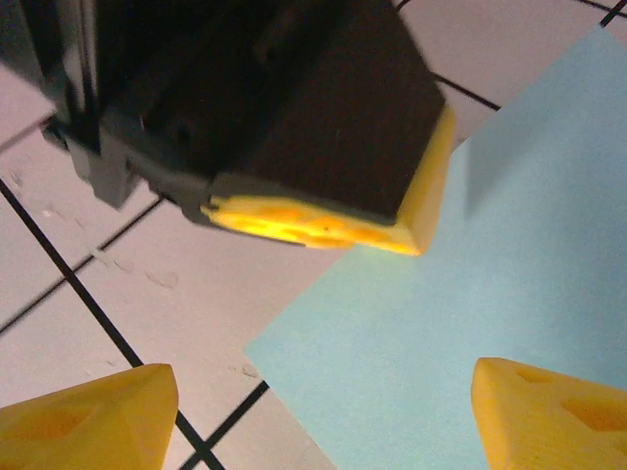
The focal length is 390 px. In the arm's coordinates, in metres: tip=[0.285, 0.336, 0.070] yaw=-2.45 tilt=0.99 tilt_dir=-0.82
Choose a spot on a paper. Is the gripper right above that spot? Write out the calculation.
Paper: pixel (370, 356)
Where the gripper would land: (336, 408)
Offset right in the picture ≈ 0.014 m
Offset up in the picture ≈ 0.017 m
Picture right, in the arm's axes = (cos(yaw), sin(yaw)) = (cos(-2.45), sin(-2.45)) = (-0.770, -0.638)
Picture up, in the arm's axes = (-sin(yaw), cos(yaw)) = (0.638, -0.770)
Move = offset right × picture right + offset up × picture up = 0.014 × (-0.770, -0.638) + 0.017 × (0.638, -0.770) = (0.000, -0.022) m
New position = tip + move = (0.285, 0.336) + (0.000, -0.022) = (0.285, 0.314) m
Distance to move = √(0.000² + (-0.022)²) = 0.022 m
Lined up (within 0.02 m)? 0.022 ≥ 0.02, so no
